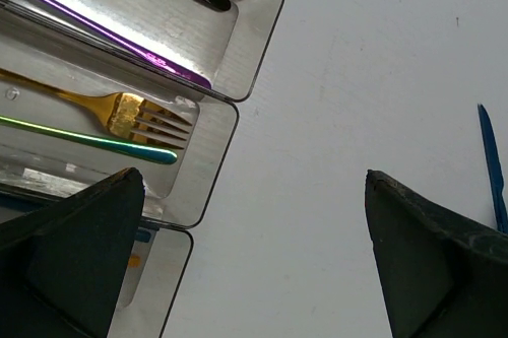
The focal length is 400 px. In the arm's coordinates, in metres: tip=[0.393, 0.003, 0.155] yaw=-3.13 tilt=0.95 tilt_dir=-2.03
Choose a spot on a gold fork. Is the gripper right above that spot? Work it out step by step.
Gold fork: pixel (133, 119)
Going straight down, the gripper lands at: (147, 145)
Offset right in the image ≈ -0.011 m
Offset up in the image ≈ 0.018 m
Image right, in the arm's axes = (cos(yaw), sin(yaw)) = (cos(-3.13), sin(-3.13)) = (-1.000, -0.012)
Image up, in the arm's axes = (-sin(yaw), cos(yaw)) = (0.012, -1.000)
Move = offset right × image right + offset up × image up = -0.011 × (-1.000, -0.012) + 0.018 × (0.012, -1.000) = (0.011, -0.018) m
Target = tip + move = (0.393, 0.003) + (0.011, -0.018) = (0.404, -0.015) m
Distance to move = √(0.011² + (-0.018)²) = 0.021 m
Lined up (within 0.02 m)? 0.021 ≥ 0.02, so no
